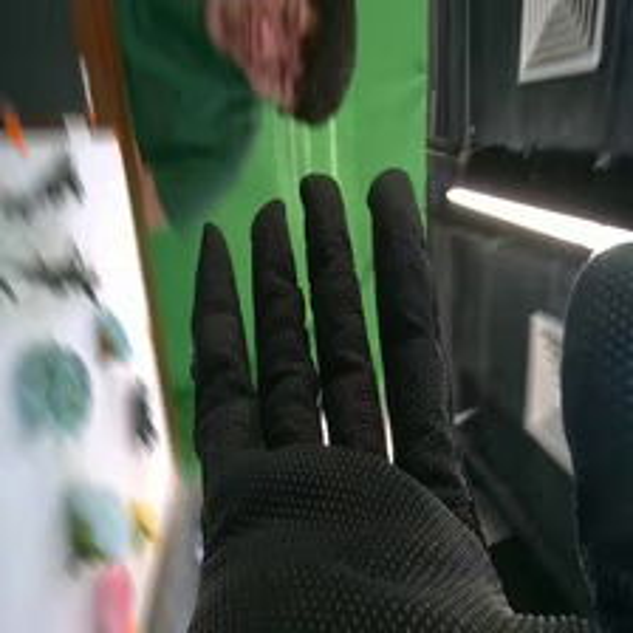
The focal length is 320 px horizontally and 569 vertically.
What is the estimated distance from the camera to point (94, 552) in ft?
0.806

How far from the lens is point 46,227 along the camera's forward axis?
246 mm

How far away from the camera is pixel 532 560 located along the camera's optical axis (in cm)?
267.2

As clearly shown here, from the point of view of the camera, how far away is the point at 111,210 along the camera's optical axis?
358 millimetres

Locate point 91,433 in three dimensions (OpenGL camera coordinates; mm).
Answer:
(-199, -59, -277)

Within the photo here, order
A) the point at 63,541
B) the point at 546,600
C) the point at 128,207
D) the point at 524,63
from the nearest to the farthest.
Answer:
the point at 63,541, the point at 128,207, the point at 524,63, the point at 546,600

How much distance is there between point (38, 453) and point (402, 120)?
56.78 inches

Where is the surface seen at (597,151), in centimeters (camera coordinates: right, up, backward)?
(143.6, 47.5, -163.5)

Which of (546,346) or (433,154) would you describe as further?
(433,154)

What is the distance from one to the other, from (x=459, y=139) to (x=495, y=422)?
51.41 inches

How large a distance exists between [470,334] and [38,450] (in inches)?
111.93

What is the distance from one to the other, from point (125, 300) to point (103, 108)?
0.125 metres

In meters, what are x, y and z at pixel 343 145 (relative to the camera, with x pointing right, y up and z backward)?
(0.103, 0.413, -1.387)

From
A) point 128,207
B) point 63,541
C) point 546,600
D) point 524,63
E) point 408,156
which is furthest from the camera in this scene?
point 546,600

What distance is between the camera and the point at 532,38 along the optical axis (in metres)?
1.780

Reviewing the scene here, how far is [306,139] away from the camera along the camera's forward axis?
1.342m

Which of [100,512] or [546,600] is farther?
[546,600]

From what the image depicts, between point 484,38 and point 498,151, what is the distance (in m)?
0.444

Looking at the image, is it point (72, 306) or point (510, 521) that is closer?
point (72, 306)

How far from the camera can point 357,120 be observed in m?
1.382

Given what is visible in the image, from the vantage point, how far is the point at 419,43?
4.585ft

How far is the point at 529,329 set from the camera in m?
2.126

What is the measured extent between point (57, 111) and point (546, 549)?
3006mm
